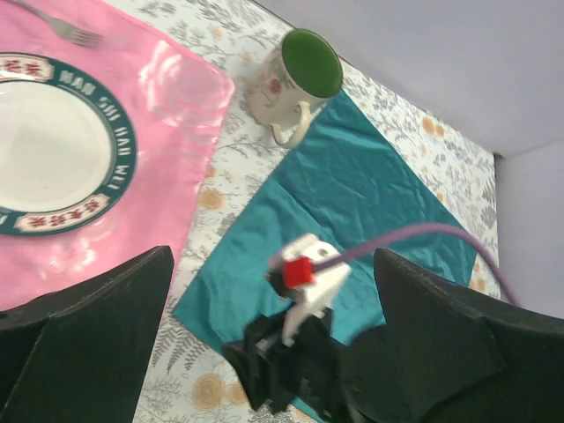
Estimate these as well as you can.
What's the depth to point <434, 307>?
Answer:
9.5 centimeters.
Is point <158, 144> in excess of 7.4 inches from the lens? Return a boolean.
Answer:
true
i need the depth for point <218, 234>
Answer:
I'd say 45.9 centimeters.
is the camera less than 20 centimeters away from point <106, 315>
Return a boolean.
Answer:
true
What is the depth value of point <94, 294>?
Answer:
It's roughly 9.2 centimeters from the lens.
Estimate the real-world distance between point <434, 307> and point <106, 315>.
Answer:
Estimated: 9.0 centimeters.
